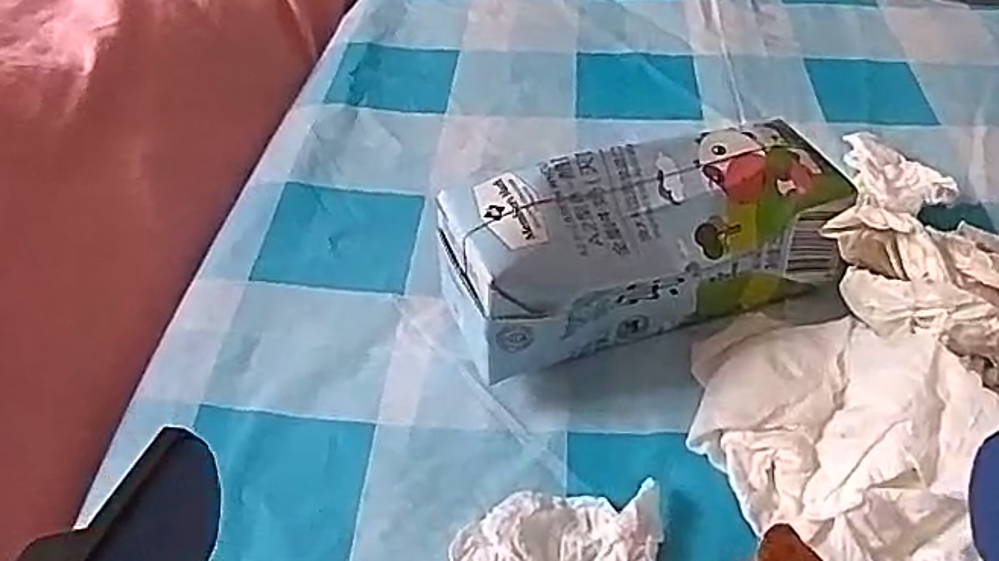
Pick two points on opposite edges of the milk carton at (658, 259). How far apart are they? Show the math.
Actual size ~ 6.1 cm
Endpoints: (625, 142), (678, 328)
Size in pixels = sqrt((678 - 625)**2 + (328 - 142)**2) = 193 px
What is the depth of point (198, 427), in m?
0.251
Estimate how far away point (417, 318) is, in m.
0.297
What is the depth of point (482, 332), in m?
0.250
